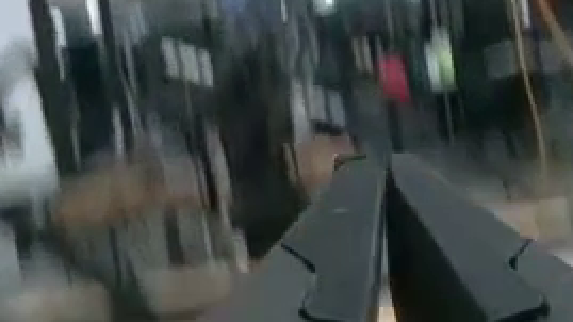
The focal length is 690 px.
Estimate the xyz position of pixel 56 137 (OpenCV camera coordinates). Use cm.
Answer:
(-75.0, -8.3, 232.7)

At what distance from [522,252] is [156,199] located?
183.3cm

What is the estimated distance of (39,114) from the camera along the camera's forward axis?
2295 mm

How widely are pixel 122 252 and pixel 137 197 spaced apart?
187 millimetres

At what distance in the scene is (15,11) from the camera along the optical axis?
333.4 cm

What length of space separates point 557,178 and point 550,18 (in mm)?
1101

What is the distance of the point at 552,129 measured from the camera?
190.23 inches

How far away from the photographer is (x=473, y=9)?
4.640 m

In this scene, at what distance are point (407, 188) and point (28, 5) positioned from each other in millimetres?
3585

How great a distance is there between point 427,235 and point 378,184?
15 millimetres

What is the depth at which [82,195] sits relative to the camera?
1.886 metres

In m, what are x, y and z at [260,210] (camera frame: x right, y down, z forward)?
(-0.026, 0.050, 0.761)

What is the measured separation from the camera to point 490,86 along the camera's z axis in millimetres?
4774

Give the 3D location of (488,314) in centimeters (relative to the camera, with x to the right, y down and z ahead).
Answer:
(1.8, 1.4, 6.4)

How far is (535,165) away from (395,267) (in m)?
5.161

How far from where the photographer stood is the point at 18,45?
10.923ft

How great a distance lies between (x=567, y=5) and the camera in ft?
15.152

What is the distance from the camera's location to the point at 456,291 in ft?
0.234
